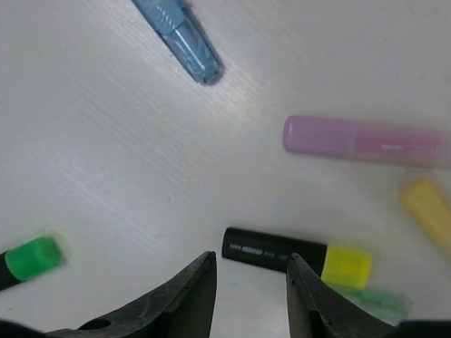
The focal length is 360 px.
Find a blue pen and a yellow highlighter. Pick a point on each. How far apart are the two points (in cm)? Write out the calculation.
Blue pen: pixel (170, 17), depth ≈ 21.9 cm
Yellow highlighter: pixel (426, 203), depth ≈ 23.1 cm
Difference across the image ≈ 20.0 cm
Depth difference = 23.1 - 21.9 = 1.2 cm
Straight-line distance = sqrt(difference across the image^2 + depth difference^2) = sqrt(20.0^2 + 1.2^2) = 20.0 cm
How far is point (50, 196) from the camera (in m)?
0.268
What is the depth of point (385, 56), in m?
0.224
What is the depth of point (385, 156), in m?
0.230
